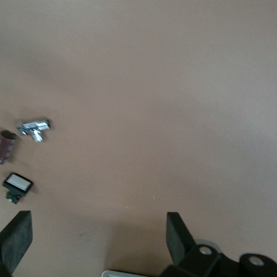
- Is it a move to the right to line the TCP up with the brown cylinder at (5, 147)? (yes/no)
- No.
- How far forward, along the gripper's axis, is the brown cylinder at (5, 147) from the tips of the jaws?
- About 262 millimetres along the axis.
